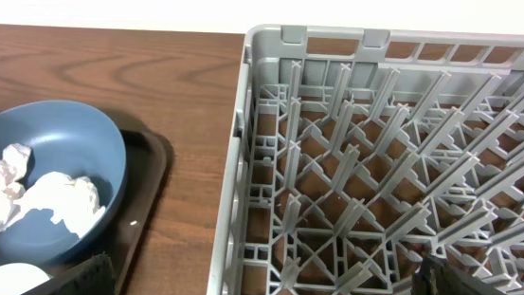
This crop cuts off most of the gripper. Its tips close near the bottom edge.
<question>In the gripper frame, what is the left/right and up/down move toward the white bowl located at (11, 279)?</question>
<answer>Left by 18.9 cm and down by 10.1 cm.</answer>
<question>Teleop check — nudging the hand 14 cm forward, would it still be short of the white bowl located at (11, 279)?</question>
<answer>Nope.</answer>
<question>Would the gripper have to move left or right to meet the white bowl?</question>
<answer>Left.</answer>
